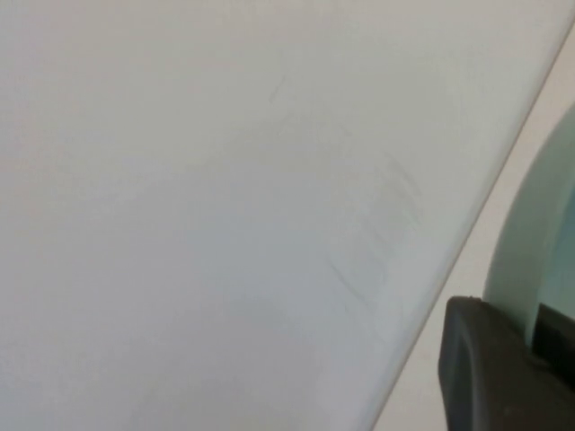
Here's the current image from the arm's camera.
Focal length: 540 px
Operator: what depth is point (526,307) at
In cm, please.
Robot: Estimated at 10.3 cm.
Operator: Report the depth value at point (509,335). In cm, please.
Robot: Its depth is about 9.5 cm.
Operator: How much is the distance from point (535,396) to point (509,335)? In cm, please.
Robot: 2.1 cm or so.
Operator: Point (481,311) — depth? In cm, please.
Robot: I'd say 10.5 cm.
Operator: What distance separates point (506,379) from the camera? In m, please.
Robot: It's roughly 0.080 m from the lens.
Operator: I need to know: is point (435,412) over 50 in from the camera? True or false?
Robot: False
